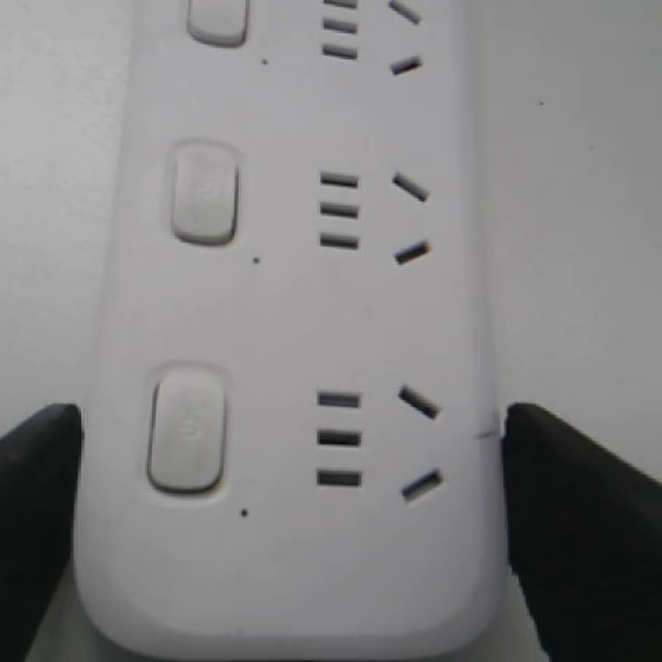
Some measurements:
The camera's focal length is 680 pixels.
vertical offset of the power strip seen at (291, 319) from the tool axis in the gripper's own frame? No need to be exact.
3 centimeters up.

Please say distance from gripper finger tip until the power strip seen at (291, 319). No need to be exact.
Approximately 3 centimeters.

